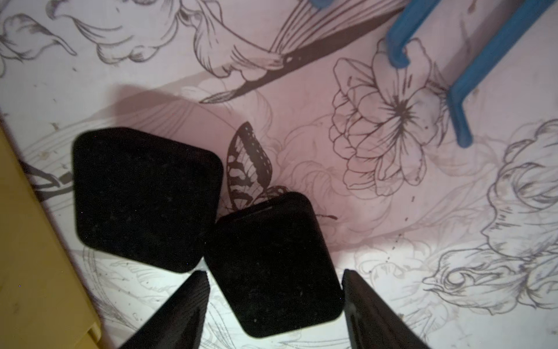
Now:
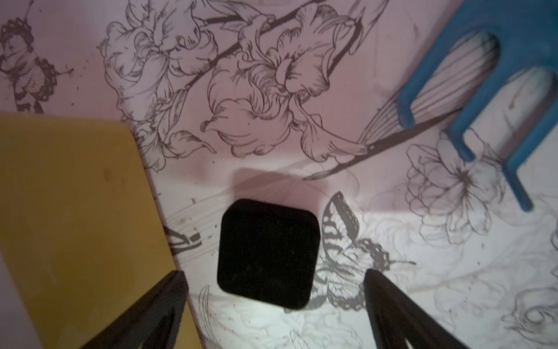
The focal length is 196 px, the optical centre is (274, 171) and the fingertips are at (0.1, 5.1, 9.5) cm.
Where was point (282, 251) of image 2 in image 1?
[155, 197]
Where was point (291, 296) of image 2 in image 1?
[171, 255]
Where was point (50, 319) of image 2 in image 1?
out of view
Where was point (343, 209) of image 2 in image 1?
[252, 146]
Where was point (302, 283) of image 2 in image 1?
[185, 240]
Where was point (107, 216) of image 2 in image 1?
out of view
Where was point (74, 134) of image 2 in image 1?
out of view
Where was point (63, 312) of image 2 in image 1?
out of view
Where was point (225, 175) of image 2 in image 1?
[95, 92]
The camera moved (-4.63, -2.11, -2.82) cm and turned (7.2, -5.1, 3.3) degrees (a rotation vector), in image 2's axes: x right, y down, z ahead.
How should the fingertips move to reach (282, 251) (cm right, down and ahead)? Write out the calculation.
Match in image 1: (155, 197)
Lens distortion: small
With the camera's turn undone = (155, 197) rotated by (-7.2, 5.1, -3.3) degrees = (177, 227)
Shift in x = 177 - 282 = -105 px
Pixels from centre = 177 - 274 = -97 px
Depth = (focal length * move right - pixels from centre * move ahead) / shift = (196 * (-4.63) - (-97) * (-2.82)) / (-105) = (-907.48 - 273.54) / (-105) = -1181.02 / (-105) = 11.2 cm
Right of the camera ~ 0.5 cm
Down from the camera ~ 4.3 cm
From the fingertips = (right, down, depth) - fingertips = (0.5, 4.3, 11.2) - (0.1, 5.1, 9.5) = (0.4, -0.8, 1.7) cm
Between the fingers? no
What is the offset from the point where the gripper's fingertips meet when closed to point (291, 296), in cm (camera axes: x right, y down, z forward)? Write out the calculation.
Match in image 1: (171, 255)
Lens distortion: small
With the camera's turn undone = (171, 255) rotated by (-7.2, 5.1, -3.3) degrees = (192, 287)
Shift in x = 192 - 291 = -99 px
Pixels from centre = 192 - 274 = -82 px
Depth = (focal length * move right - pixels from centre * move ahead) / shift = (196 * (-4.63) - (-82) * (-2.82)) / (-99) = (-907.48 - 231.24) / (-99) = -1138.72 / (-99) = 11.5 cm
Right of the camera ~ 1.0 cm
Down from the camera ~ 6.9 cm
From the fingertips = (right, down, depth) - fingertips = (1.0, 6.9, 11.5) - (0.1, 5.1, 9.5) = (0.9, 1.8, 2.0) cm
Between the fingers? no
